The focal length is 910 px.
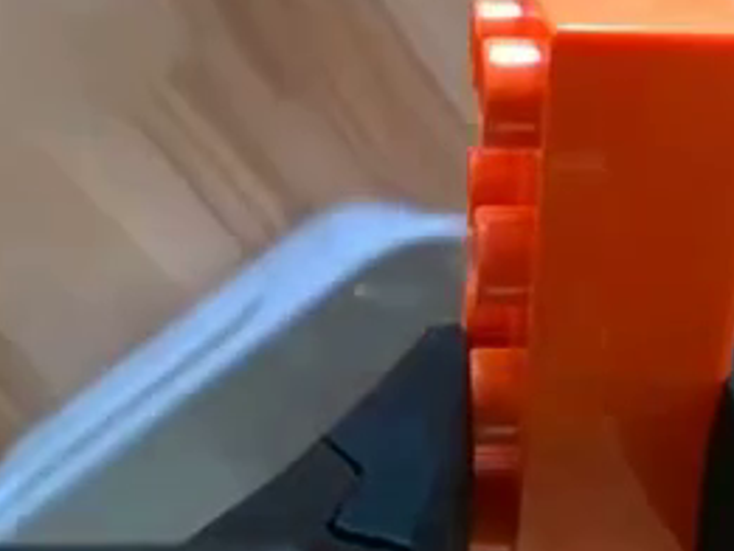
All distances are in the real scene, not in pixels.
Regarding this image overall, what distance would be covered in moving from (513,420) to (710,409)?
19 millimetres

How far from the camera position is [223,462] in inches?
9.19

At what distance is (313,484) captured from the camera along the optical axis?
6.9 centimetres

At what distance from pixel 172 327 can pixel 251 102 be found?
56 mm

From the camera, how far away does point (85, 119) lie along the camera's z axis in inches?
8.19

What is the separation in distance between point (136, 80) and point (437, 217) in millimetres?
75

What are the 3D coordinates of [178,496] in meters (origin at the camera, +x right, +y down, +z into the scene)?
(-0.045, 0.053, 0.234)

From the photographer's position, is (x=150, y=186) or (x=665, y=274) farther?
(x=150, y=186)

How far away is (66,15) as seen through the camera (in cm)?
20.1

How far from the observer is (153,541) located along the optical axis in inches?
9.32

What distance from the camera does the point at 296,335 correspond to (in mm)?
223

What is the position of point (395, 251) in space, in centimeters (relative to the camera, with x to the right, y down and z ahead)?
(0.7, -0.6, 21.7)

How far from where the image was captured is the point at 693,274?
0.256 ft

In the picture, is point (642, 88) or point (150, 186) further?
point (150, 186)

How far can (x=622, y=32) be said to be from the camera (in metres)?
0.071
